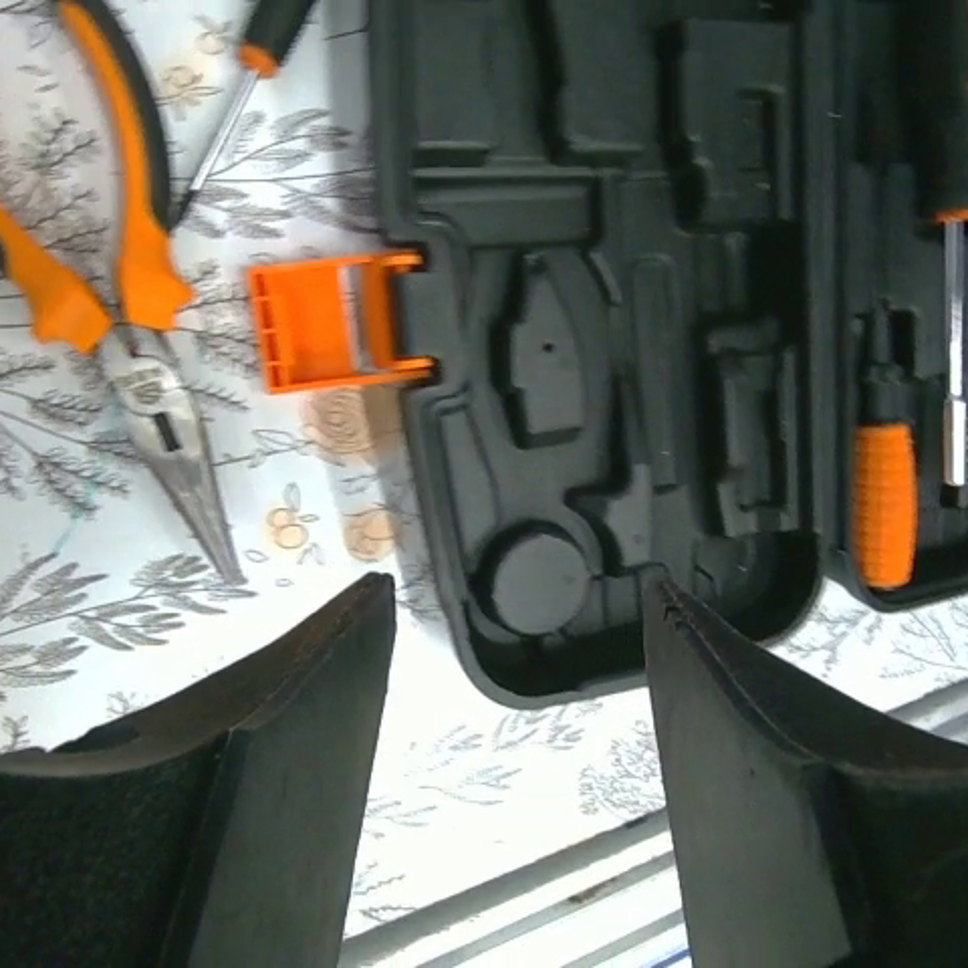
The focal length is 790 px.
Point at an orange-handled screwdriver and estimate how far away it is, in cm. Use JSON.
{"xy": [886, 513], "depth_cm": 29.0}
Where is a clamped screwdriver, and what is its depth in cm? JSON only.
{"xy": [948, 35], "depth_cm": 27.1}
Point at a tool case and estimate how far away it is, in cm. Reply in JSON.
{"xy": [654, 196], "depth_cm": 25.9}
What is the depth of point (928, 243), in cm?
28.8
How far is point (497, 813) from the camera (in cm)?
28.8
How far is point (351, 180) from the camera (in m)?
0.231
